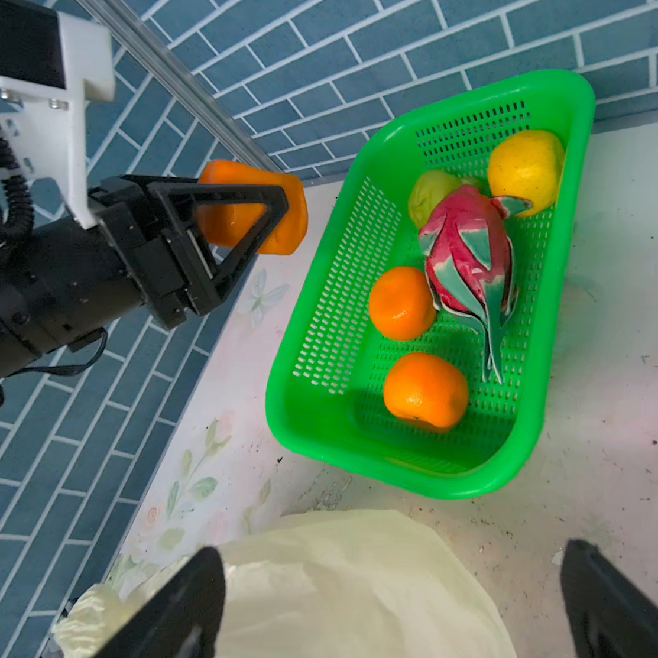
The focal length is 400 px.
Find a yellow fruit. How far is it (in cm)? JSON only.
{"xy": [525, 165], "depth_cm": 37.7}
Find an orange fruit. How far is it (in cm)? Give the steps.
Location: (426, 384)
Opposite edges: (386, 378), (467, 405)
Size in the image = sqrt((467 - 386)**2 + (405 - 378)**2) = 85 px
True size ~ 7.5 cm
Depth = focal length * true size / size in the image = 400 * 7.5 / 85 = 35.3 cm
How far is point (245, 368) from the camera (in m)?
0.607
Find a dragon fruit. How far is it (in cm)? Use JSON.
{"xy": [466, 243], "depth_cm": 35.8}
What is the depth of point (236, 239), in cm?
22.7
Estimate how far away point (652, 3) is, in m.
0.357
